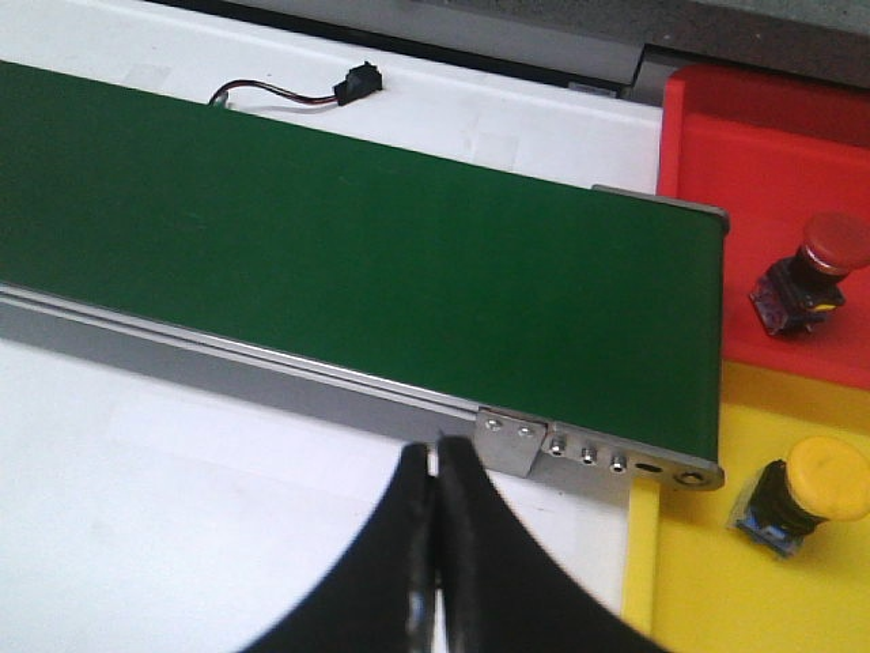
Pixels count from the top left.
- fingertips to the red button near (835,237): 333 mm
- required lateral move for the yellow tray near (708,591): right
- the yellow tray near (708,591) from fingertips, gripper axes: right by 134 mm; down by 178 mm; forward by 169 mm
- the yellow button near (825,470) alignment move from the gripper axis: right by 169 mm; down by 98 mm
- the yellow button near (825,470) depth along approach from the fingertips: 156 mm
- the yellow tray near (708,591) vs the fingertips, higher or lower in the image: lower
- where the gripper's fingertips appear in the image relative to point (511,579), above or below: above
